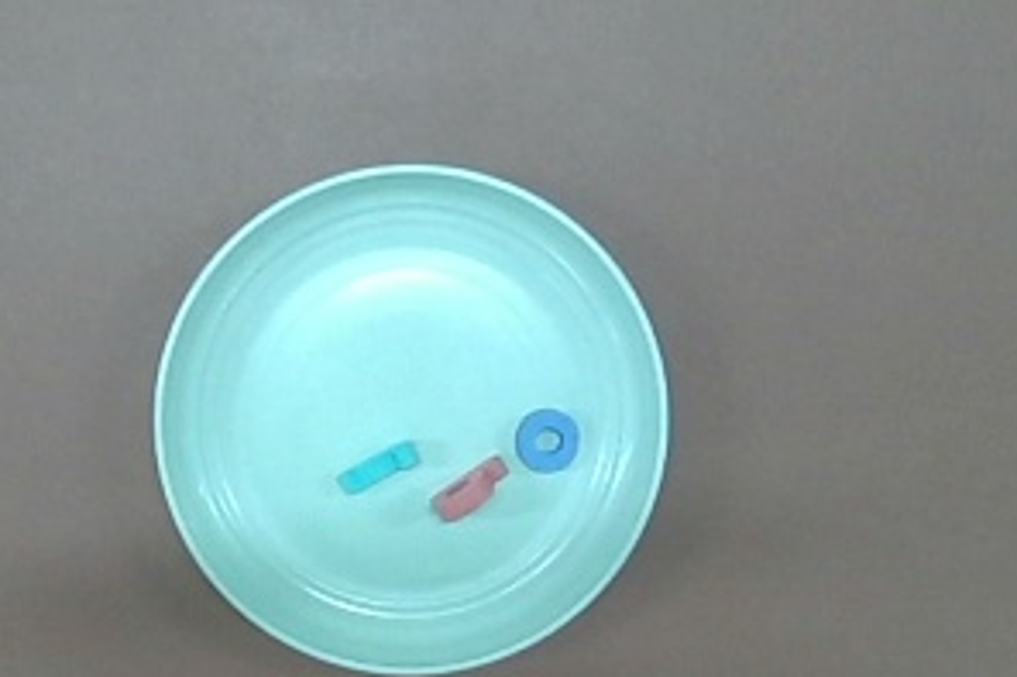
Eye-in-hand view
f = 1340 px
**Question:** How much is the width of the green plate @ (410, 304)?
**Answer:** 19.5 centimeters

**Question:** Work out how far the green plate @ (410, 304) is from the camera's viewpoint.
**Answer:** 52.5 centimeters

